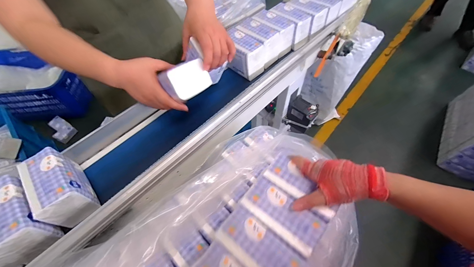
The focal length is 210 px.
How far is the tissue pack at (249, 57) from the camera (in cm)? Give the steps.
Endpoints: (247, 35), (247, 79)
Real span ≈ 12.3 cm
Apparent span = 79 - 35 = 44 px
Depth = focal length * real span / apparent span = 210 * 12.3 / 44 = 58.7 cm
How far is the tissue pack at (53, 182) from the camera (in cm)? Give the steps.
Endpoints: (35, 154), (75, 225)
Real span ≈ 14.9 cm
Apparent span = sqrt((75 - 35)^2 + (225 - 154)^2) = 81 px
Depth = focal length * real span / apparent span = 210 * 14.9 / 81 = 38.6 cm
